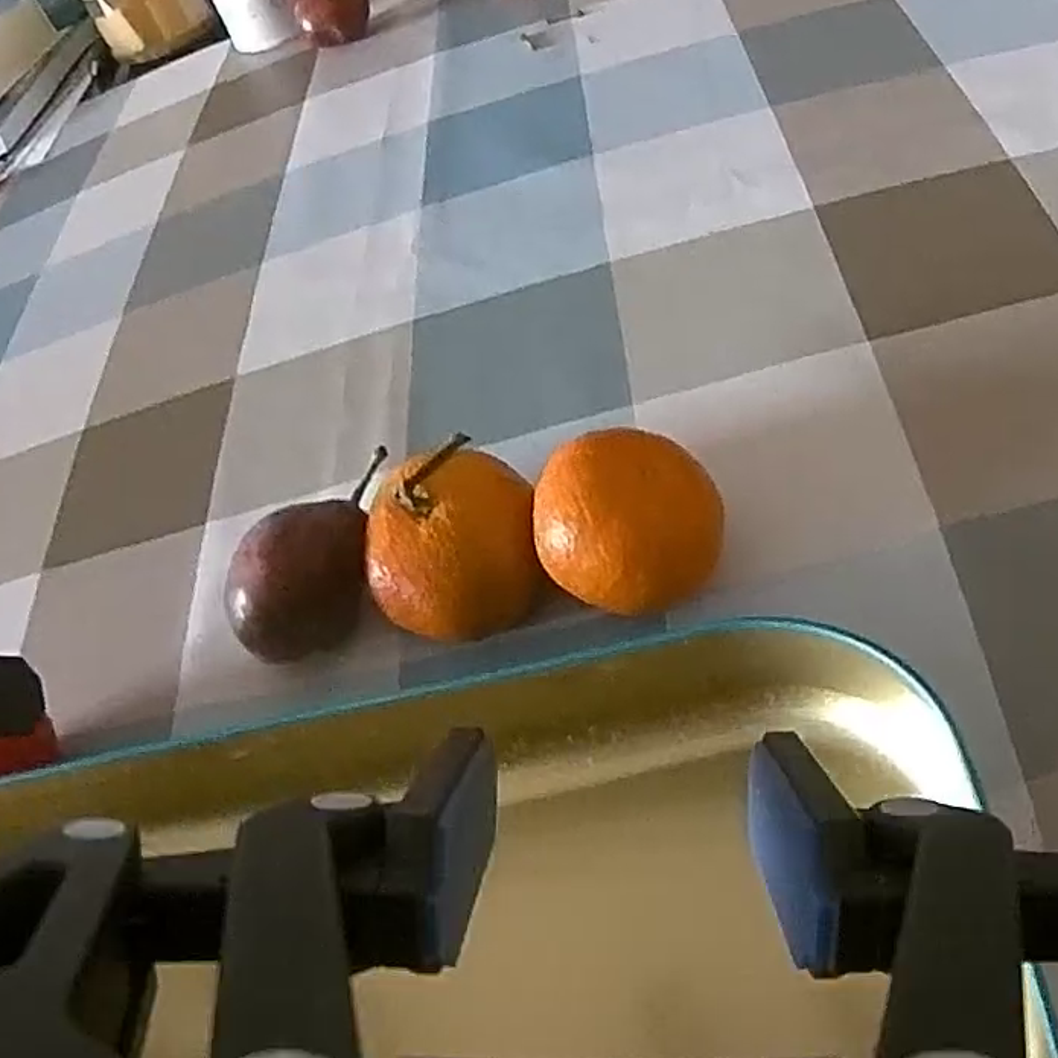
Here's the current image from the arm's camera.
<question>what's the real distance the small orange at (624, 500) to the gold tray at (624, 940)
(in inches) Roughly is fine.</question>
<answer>3 in.</answer>
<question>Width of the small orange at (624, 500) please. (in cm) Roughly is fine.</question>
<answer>4 cm.</answer>
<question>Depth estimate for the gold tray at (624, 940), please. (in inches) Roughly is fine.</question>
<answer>8 in.</answer>
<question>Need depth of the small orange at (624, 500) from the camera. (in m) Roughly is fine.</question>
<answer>0.23 m.</answer>
